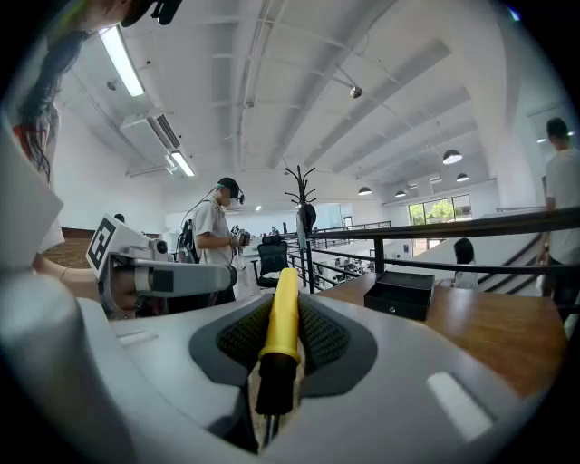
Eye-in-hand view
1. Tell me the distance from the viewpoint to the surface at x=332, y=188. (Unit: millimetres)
I'd estimate 4947 mm.
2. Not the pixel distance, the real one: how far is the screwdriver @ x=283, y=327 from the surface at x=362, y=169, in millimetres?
Just about 5792 mm.
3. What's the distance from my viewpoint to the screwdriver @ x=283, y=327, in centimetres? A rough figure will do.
It's 8 cm away.
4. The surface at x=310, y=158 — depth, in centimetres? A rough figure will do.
The surface at x=310, y=158 sits about 426 cm away.
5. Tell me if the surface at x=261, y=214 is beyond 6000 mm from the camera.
No.
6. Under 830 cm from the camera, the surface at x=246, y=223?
Yes.
